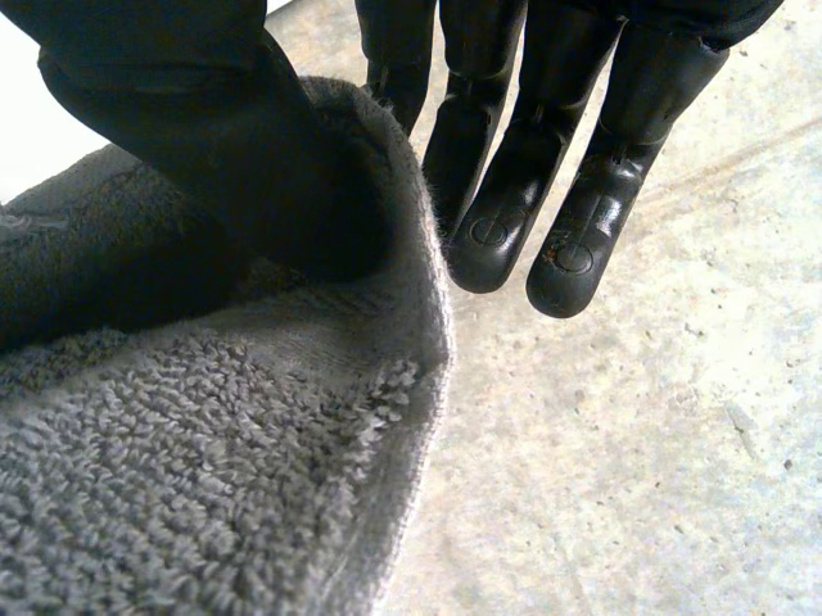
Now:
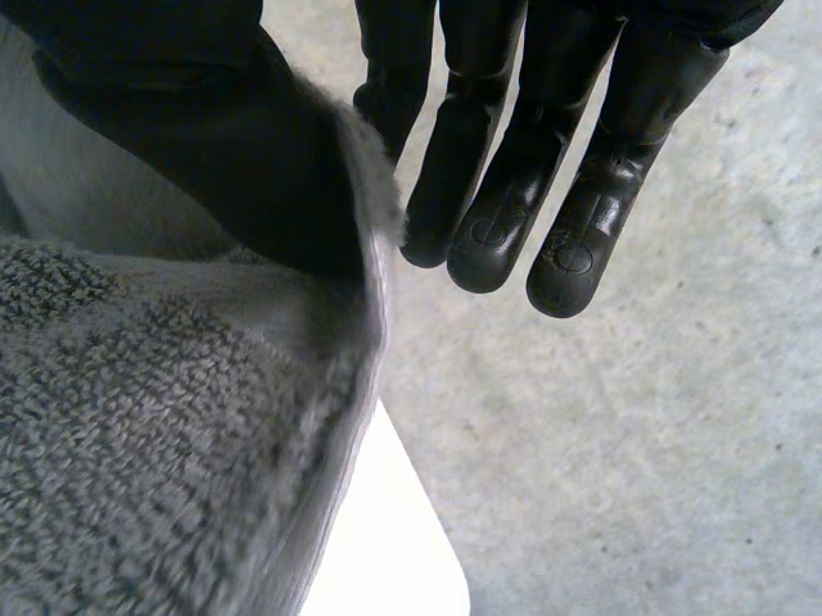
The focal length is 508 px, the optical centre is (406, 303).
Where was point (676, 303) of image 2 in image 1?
[653, 503]
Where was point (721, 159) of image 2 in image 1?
[692, 365]
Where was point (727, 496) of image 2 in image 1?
out of view
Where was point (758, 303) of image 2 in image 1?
[735, 512]
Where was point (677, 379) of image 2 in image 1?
[657, 586]
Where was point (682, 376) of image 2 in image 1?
[662, 583]
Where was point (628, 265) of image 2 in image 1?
[606, 459]
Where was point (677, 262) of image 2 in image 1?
[653, 461]
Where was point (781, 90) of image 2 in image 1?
[743, 308]
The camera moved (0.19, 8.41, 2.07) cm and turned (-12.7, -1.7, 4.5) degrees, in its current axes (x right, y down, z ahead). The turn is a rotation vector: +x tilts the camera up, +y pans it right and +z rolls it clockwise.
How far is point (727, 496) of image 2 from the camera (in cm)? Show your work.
Same point in image 1: out of view, so can't triangulate
Depth ≈ 65.8 cm
